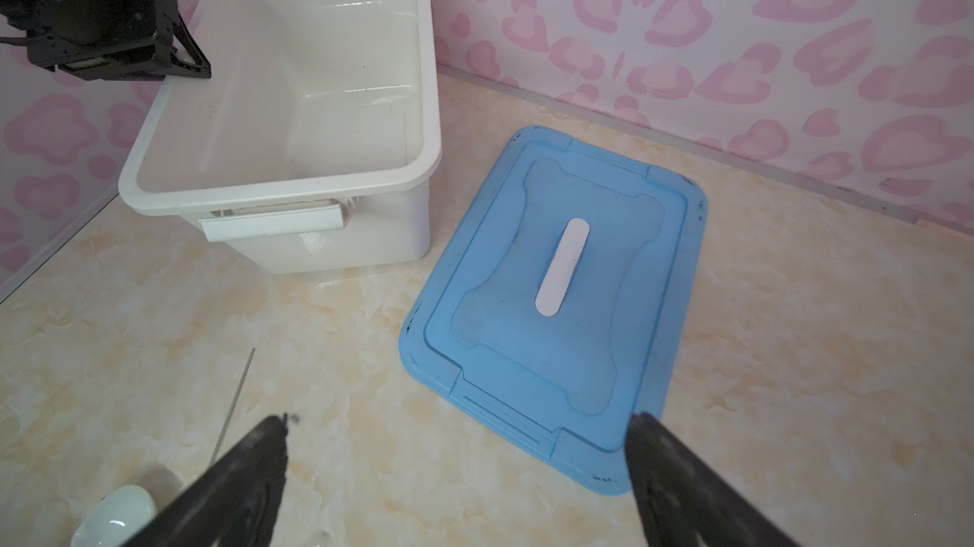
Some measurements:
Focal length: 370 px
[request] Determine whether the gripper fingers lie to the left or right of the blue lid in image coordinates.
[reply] left
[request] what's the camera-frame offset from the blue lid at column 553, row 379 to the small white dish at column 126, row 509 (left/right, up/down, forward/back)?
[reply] left 37.2 cm, down 9.7 cm and back 2.1 cm
